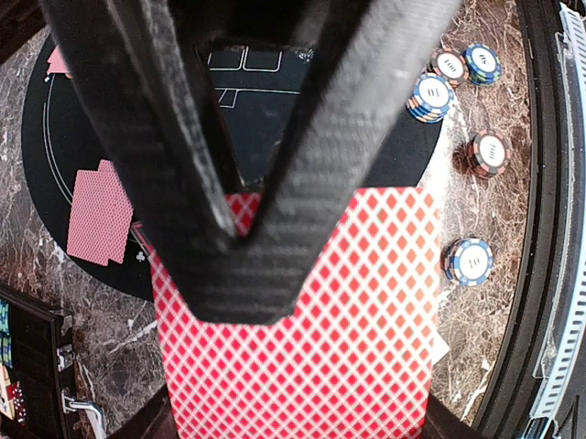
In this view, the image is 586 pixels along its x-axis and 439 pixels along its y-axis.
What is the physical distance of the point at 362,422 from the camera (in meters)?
0.059

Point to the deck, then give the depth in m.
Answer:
[352, 351], 0.060 m

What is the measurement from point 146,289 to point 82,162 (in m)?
0.147

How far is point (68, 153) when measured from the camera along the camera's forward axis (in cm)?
27.5

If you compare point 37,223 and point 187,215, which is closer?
point 187,215

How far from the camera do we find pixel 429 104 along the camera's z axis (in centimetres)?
23.5

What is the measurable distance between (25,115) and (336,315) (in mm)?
431

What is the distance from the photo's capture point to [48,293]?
27.4 centimetres

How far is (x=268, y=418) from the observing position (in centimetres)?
6.2

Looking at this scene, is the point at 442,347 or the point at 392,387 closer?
the point at 392,387

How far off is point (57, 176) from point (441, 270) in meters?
0.393

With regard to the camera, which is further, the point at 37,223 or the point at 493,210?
the point at 37,223

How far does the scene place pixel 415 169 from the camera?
0.249 metres

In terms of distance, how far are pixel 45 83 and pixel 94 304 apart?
0.274m

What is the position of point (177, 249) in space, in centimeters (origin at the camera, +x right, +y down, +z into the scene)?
(-1.5, 0.4, 4.1)

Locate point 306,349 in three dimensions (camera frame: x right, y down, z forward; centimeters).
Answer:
(0.4, 2.7, 6.1)

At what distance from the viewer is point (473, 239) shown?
229 mm

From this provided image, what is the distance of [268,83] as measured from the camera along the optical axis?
0.855 ft
